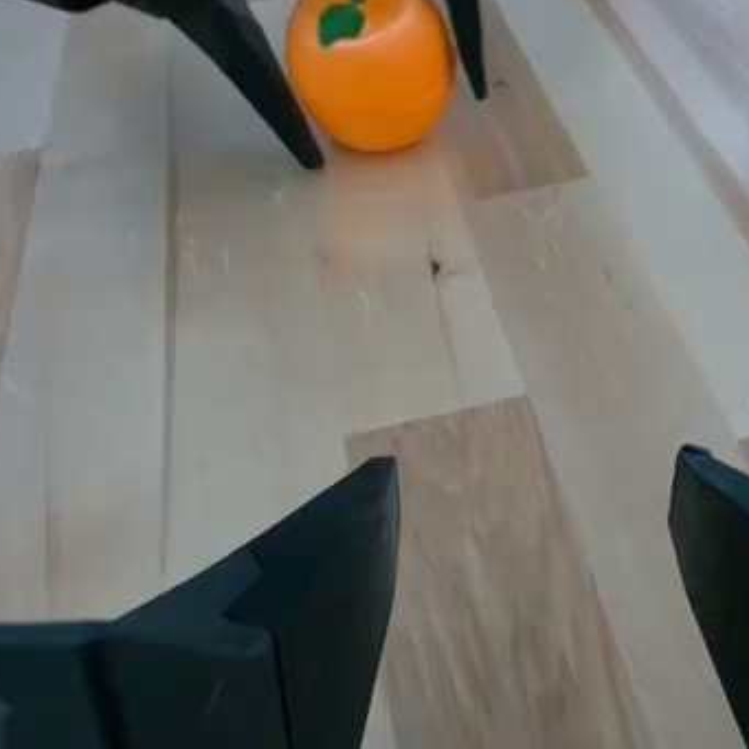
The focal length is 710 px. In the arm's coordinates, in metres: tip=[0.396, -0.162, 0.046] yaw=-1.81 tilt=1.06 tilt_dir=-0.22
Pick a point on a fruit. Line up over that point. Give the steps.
Fruit: at (370, 58)
Where the gripper would land: (518, 618)
Offset right in the picture ≈ -0.037 m
Offset up in the picture ≈ 0.145 m
Picture right, in the arm's axes = (cos(yaw), sin(yaw)) = (cos(-1.81), sin(-1.81)) = (-0.237, -0.972)
Picture up, in the arm's axes = (-sin(yaw), cos(yaw)) = (0.972, -0.237)
Move = offset right · picture right + offset up · picture up = -0.037 · (-0.237, -0.972) + 0.145 · (0.972, -0.237) = (0.150, 0.002) m
New position = tip + move = (0.396, -0.162) + (0.150, 0.002) = (0.546, -0.160) m
Length of the move = √(0.150² + 0.002²) = 0.150 m
Lined up to begin with (within 0.02 m)? 0.150 ≥ 0.02, so no
